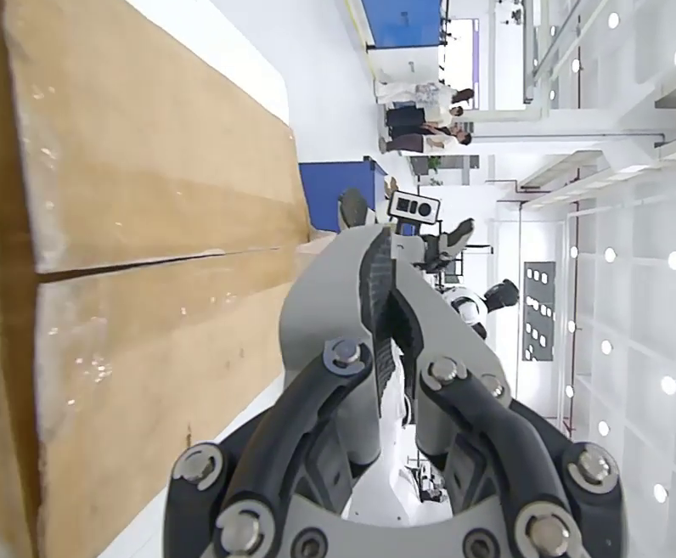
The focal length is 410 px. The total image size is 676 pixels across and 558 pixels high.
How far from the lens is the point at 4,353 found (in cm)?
14.5

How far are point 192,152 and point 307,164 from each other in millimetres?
1097

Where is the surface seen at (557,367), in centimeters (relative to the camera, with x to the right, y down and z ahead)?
(420.3, 171.5, 733.9)

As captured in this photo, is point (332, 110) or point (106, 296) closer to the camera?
point (106, 296)

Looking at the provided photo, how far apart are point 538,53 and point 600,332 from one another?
4.859 meters

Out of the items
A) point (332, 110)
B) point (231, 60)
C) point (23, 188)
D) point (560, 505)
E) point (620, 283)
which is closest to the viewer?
point (560, 505)

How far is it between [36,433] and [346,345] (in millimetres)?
124

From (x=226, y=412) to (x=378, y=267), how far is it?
0.210m

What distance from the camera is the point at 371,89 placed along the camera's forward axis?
549.9cm

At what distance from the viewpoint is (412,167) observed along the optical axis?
7627 millimetres

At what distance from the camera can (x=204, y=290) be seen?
259 mm

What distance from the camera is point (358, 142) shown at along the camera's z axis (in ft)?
15.807

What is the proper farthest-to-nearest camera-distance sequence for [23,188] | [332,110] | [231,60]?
[332,110] > [231,60] > [23,188]

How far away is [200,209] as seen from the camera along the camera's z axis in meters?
0.252

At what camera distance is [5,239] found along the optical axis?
0.142 metres

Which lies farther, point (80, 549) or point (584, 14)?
point (584, 14)

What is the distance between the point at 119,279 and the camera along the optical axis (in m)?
0.189

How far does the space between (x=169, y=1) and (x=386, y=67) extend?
5727mm

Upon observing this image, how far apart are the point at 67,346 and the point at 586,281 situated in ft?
27.354

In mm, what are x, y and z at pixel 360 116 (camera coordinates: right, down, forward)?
(270, -1974, 4898)

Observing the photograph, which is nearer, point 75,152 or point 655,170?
point 75,152

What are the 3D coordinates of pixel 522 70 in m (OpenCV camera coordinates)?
(3.033, -3.457, 6.229)

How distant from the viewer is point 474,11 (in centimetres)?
609.6
